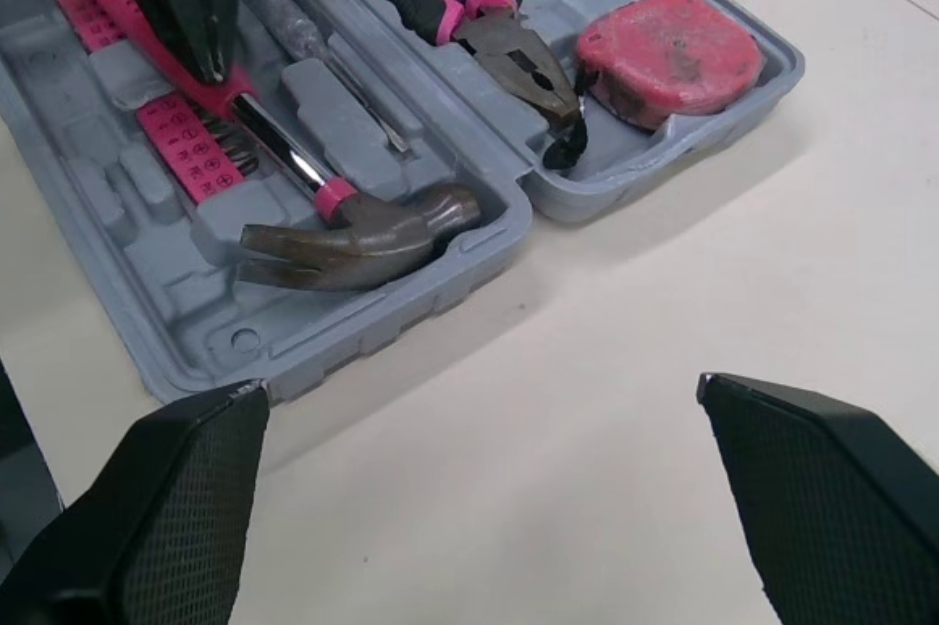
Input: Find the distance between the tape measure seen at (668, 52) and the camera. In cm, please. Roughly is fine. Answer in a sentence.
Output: From the viewpoint of this photo, the tape measure seen at (668, 52) is 23 cm away.
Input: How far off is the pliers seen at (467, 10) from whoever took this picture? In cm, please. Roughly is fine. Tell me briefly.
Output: The depth of the pliers seen at (467, 10) is 25 cm.
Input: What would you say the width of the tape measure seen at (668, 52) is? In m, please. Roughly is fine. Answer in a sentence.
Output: Measured across, the tape measure seen at (668, 52) comes to 0.06 m.
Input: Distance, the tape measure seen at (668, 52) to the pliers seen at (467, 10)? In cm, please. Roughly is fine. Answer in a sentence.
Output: A straight line from the tape measure seen at (668, 52) to the pliers seen at (467, 10) would be 8 cm long.
